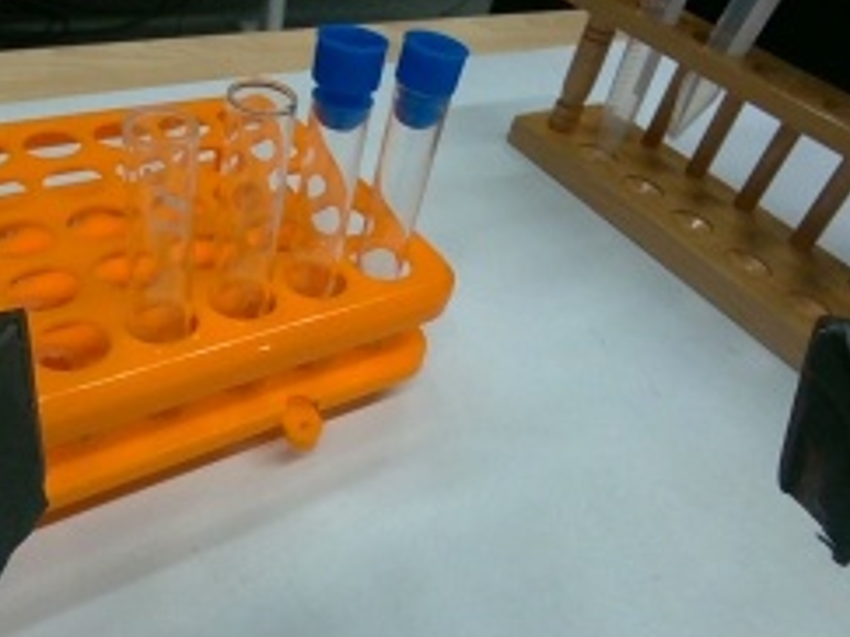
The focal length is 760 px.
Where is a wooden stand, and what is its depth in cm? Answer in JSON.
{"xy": [753, 264], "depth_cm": 32.3}
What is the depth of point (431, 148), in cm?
19.7
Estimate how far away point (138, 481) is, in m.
0.210
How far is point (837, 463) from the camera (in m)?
0.077
